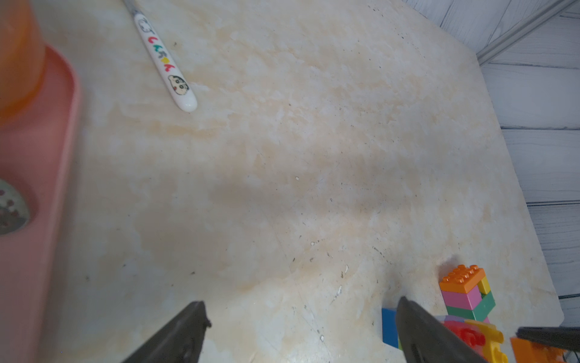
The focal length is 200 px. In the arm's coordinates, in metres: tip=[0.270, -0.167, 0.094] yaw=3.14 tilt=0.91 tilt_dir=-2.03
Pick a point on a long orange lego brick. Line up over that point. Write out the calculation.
Long orange lego brick: at (464, 277)
Spot straight below the gripper: (247, 289)
Gap right in the image ≈ 0.282 m
Gap up in the image ≈ 0.000 m
Image right, in the arm's axes = (cos(yaw), sin(yaw)) = (cos(3.14), sin(3.14)) = (-1.000, 0.002)
Image up, in the arm's axes = (-sin(yaw), cos(yaw)) = (-0.002, -1.000)
Move = gap right * image right + gap up * image up = 0.282 * (-1.000, 0.002) + 0.000 * (-0.002, -1.000) = (-0.282, 0.001) m
Target = tip + move = (0.270, -0.167) + (-0.282, 0.001) = (-0.012, -0.166) m
Distance to move = sqrt((-0.282)^2 + 0.001^2) = 0.282 m
Lined up already (within 0.02 m)? 0.282 >= 0.02, so no
